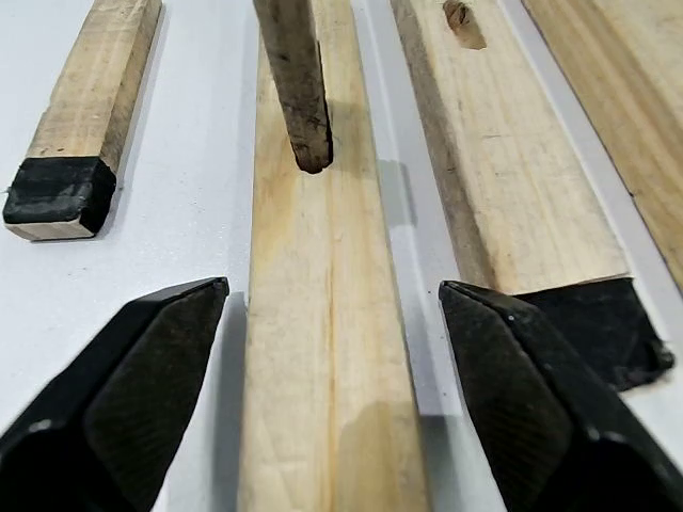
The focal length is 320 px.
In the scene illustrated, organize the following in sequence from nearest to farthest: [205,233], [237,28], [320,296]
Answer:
[320,296] → [205,233] → [237,28]

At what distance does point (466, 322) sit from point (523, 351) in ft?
0.07

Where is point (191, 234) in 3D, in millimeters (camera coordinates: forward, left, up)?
(108, 50, 13)

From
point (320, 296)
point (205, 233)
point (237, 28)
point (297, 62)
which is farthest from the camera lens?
point (237, 28)

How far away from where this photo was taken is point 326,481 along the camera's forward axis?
0.219 ft

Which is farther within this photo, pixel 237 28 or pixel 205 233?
pixel 237 28

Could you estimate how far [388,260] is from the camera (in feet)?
0.29

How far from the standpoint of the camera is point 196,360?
0.08 meters

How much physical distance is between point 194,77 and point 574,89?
0.17 m

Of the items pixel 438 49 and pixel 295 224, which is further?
pixel 438 49

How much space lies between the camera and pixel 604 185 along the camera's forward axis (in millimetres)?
123

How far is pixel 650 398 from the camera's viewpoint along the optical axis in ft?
0.31

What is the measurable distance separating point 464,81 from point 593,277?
7.7cm

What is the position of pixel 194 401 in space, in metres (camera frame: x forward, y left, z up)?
(0.078, 0.035, -0.031)

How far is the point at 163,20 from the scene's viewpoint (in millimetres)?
153

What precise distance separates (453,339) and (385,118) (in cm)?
9.2

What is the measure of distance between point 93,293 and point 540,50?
212mm

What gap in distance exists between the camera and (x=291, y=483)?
0.218ft

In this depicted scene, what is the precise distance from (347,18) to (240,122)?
0.06m

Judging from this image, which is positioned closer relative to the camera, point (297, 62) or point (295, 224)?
point (297, 62)

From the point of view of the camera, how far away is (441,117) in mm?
110

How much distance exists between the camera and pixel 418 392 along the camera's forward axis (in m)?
0.09

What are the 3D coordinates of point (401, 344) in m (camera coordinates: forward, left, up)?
(0.080, -0.015, -0.018)
